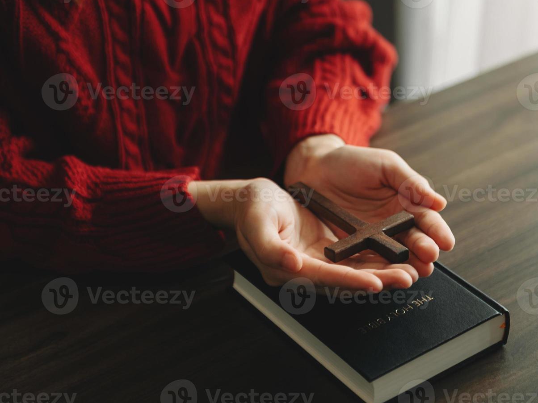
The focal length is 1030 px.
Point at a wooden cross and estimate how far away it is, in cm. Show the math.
Position in the image: (356, 228)
Endpoints: (288, 190), (407, 252)
Size in pixels = √((407 - 288)² + (252 - 190)²) = 134 px
True size ≈ 10.0 cm
Depth = focal length · true size / size in pixels = 1030 · 10.0 / 134 = 76.9 cm
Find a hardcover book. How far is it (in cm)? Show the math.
Position in the image: (380, 328)
Endpoints: (234, 288), (505, 342)
Size in pixels = √((505 - 234)² + (342 - 288)²) = 276 px
True size ≈ 19.1 cm
Depth = focal length · true size / size in pixels = 1030 · 19.1 / 276 = 71.3 cm
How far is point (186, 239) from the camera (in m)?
0.815
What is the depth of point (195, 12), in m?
0.918
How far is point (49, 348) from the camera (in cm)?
75.0
